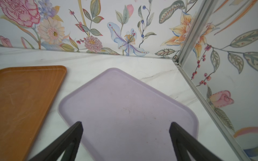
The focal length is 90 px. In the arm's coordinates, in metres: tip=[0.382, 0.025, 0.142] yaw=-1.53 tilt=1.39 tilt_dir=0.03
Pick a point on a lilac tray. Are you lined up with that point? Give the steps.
Lilac tray: pixel (125, 100)
Spot straight below the gripper: (122, 160)
Error right in the image ≈ 0.005 m
Error up in the image ≈ 0.125 m
Image right, in the arm's axes = (cos(yaw), sin(yaw)) = (cos(-1.53), sin(-1.53)) = (0.041, -0.999)
Image up, in the arm's axes = (-sin(yaw), cos(yaw)) = (0.999, 0.041)
Move = error right × image right + error up × image up = 0.005 × (0.041, -0.999) + 0.125 × (0.999, 0.041) = (0.125, 0.000) m
Goal = tip + move = (0.382, 0.025) + (0.125, 0.000) = (0.507, 0.025) m
Length of the move = √(0.125² + 0.000²) = 0.125 m
Lined up (within 0.02 m)? 0.125 ≥ 0.02, so no
